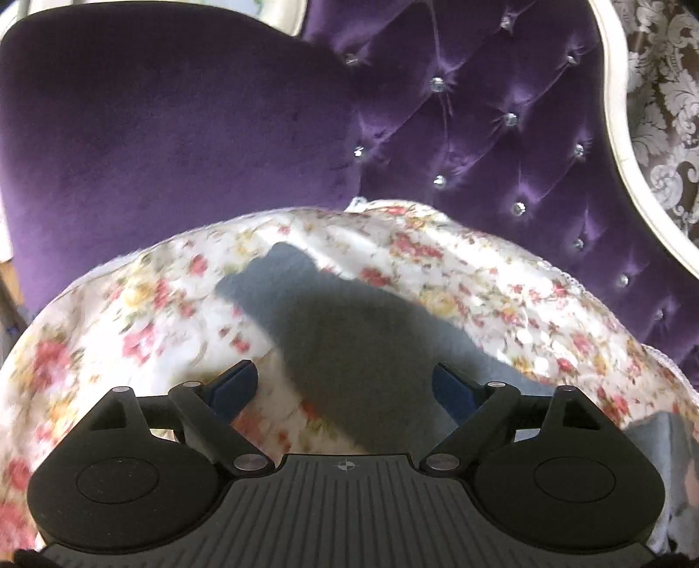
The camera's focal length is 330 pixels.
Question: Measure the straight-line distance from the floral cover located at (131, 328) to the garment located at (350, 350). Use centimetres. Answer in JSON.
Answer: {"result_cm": 11.5}

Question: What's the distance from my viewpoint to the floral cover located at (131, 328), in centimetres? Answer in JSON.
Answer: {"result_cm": 14.0}

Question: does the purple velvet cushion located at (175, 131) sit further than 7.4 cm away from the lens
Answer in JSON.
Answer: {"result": true}

